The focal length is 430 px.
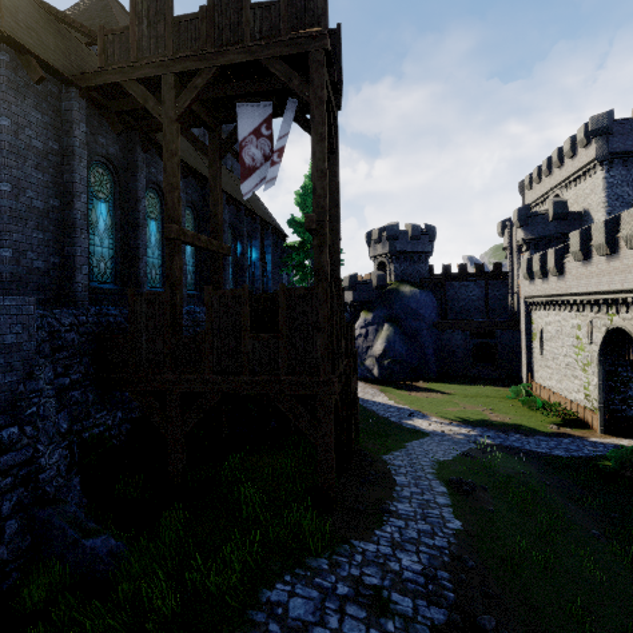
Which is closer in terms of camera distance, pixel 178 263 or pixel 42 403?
pixel 42 403

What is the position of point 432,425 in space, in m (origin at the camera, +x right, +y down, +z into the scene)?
(7.42, 7.04, 28.80)

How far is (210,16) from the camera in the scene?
10.1 meters

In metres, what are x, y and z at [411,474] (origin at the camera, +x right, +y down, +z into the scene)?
(3.10, 5.21, 14.63)

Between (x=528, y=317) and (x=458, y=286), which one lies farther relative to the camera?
(x=458, y=286)

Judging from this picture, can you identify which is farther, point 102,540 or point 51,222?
point 51,222

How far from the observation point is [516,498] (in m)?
14.4

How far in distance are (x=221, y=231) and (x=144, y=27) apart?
574cm

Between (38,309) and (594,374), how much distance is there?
98.0ft

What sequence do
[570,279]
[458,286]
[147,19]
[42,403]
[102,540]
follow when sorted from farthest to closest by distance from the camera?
[458,286] → [570,279] → [147,19] → [42,403] → [102,540]

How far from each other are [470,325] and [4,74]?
45.6 meters

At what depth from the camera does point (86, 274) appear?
36.6ft

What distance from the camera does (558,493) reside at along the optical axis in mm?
17895

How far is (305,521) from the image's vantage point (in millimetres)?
8665

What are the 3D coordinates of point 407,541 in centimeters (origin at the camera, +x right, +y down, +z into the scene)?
(184, 460, 911)

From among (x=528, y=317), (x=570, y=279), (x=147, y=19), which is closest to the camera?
(x=147, y=19)

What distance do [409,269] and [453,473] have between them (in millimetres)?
38801

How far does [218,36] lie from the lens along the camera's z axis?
1017 centimetres

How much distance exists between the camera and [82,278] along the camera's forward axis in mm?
11013

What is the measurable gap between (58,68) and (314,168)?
6.91m

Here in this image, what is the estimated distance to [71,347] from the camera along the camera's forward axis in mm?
10171

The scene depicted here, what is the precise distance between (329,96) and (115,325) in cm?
882

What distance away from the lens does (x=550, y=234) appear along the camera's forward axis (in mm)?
43270
